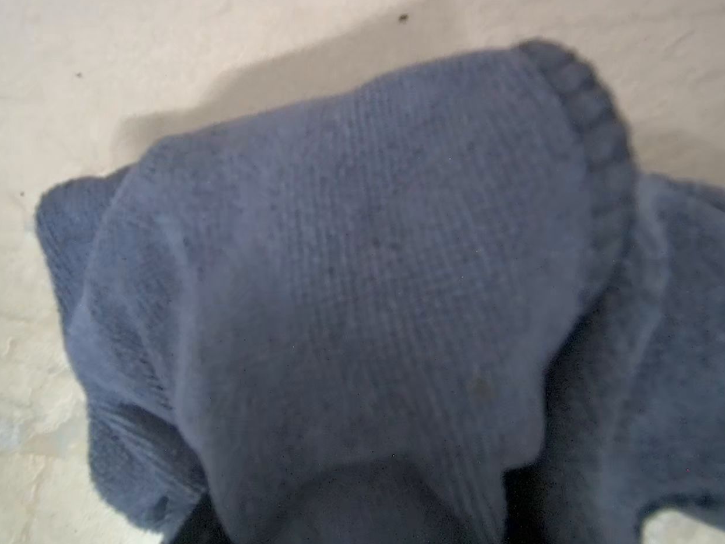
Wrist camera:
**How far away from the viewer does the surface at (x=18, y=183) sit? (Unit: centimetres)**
11.9

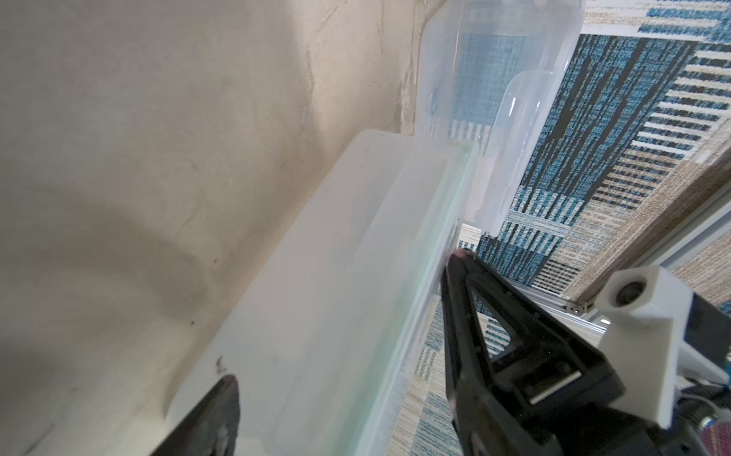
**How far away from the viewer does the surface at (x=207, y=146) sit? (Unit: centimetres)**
9.4

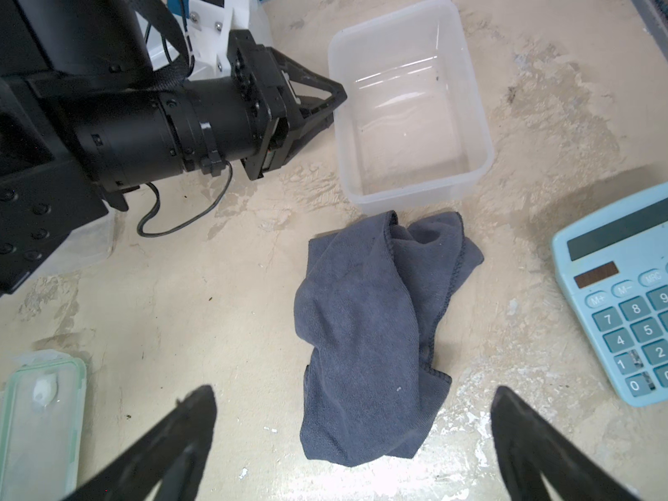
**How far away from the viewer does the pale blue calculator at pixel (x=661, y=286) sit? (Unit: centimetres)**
22.0

